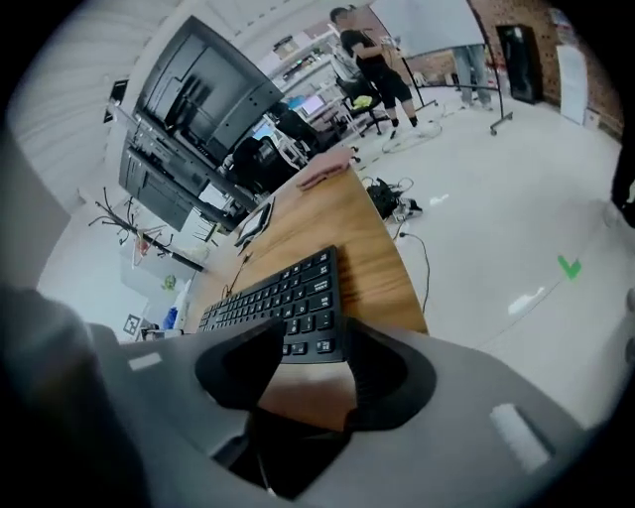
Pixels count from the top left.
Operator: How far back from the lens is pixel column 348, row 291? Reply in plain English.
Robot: 15.4 cm, roughly.
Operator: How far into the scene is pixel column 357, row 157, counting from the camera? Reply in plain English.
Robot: Around 175.2 cm.
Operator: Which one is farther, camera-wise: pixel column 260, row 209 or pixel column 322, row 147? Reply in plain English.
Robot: Probably pixel column 322, row 147.
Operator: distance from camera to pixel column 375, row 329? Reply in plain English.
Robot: Estimated at 7.2 cm.
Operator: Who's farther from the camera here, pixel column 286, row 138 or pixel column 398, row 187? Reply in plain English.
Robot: Probably pixel column 286, row 138.
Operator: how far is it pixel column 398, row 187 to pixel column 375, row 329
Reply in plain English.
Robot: 133.4 cm
